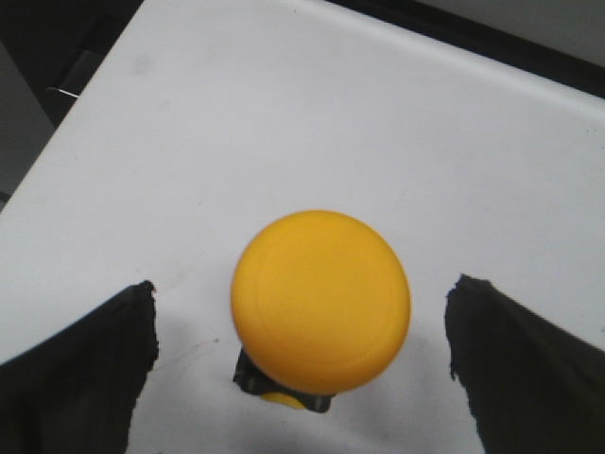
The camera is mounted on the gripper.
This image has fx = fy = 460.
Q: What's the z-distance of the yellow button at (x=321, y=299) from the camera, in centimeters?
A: 9.6
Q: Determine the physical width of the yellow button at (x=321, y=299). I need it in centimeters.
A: 3.8
